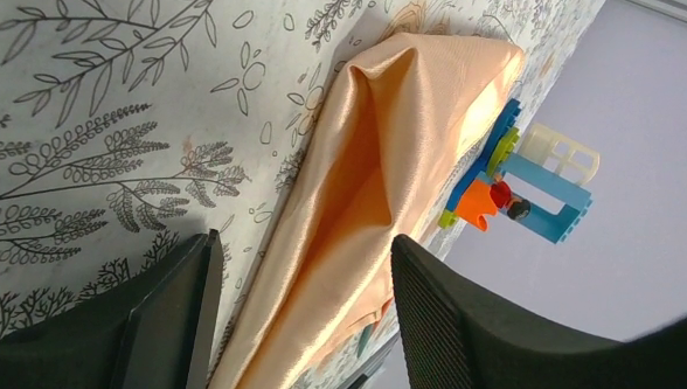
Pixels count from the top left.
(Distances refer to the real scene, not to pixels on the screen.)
Determine the distance from the point at [202, 98] to the point at [354, 338]. Answer: ~44.9 cm
What's the distance to the point at [199, 290] from the camera position? Answer: ~12.0 cm
Depth of the point at [273, 162] from the viewer? Answer: ~15.9 cm
What's the camera-distance offset of the point at [354, 338] beyond the point at [398, 185]? Answer: ~34.6 cm
How far is the point at [686, 96] away from the point at [44, 292]? Answer: ~97.7 cm
At what distance from the camera does the point at [44, 292] appear? Answer: ~10.3 cm
I want to know how far the point at [202, 98] is from the camera. Answer: ~11.2 cm
How far back from the lens is the point at [686, 96]? Answer: ~83.9 cm
